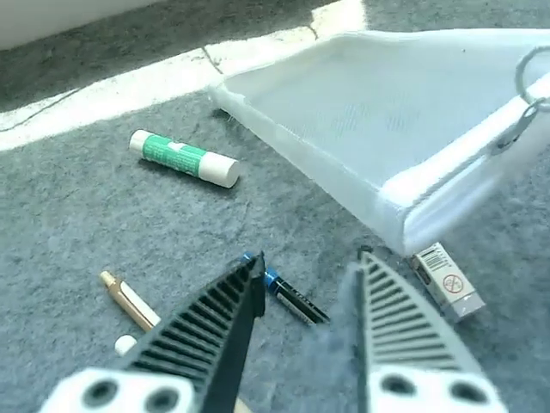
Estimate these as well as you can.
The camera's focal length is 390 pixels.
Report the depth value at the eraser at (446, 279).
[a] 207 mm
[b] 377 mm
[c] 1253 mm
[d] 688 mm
[a]
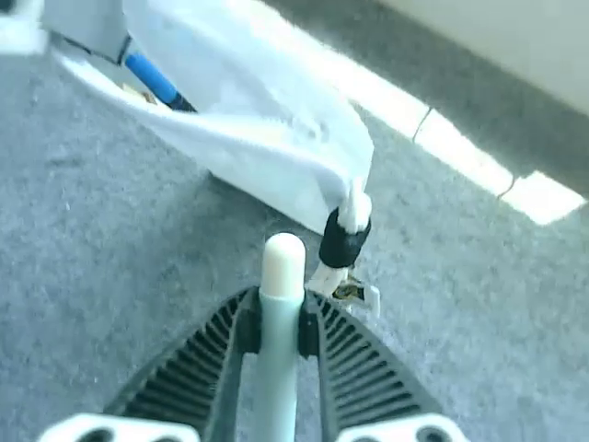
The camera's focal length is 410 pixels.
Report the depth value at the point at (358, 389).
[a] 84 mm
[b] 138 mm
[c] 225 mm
[a]
